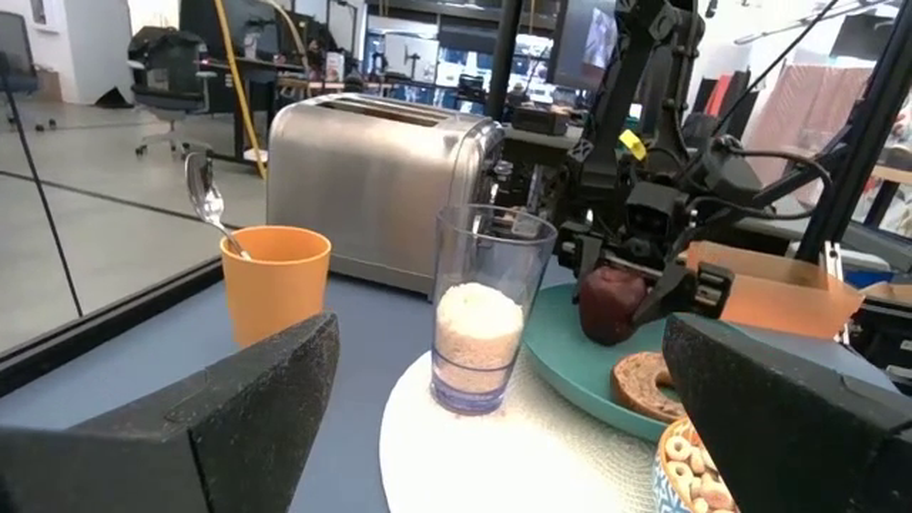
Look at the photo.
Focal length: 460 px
How far forward until the jaws are level with the spoon @ (x=204, y=198)? In centimeters, please.
23.5

Quick one: lateral offset from the jaws to the spoon @ (x=204, y=198)? In centimeters, please. Count right as positive.
-19.9

